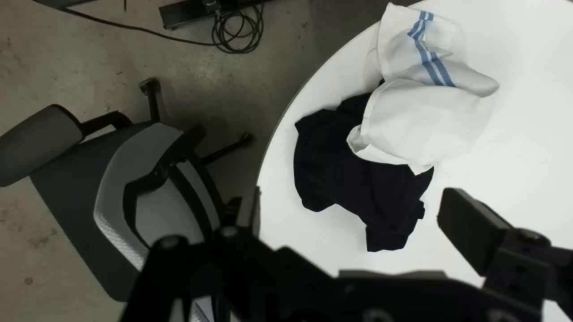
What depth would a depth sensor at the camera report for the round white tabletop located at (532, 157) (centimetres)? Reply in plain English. The range from the camera to the round white tabletop located at (532, 157) is 62.1 centimeters.
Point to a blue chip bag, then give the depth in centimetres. I'd need a view that shows the blue chip bag, and this one doesn't.
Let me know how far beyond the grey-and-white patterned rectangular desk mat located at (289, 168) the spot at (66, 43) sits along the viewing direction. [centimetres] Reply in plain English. I can't find the grey-and-white patterned rectangular desk mat in this picture.
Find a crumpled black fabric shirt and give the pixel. (333, 157)
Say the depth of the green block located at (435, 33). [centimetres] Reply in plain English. I can't see the green block here.
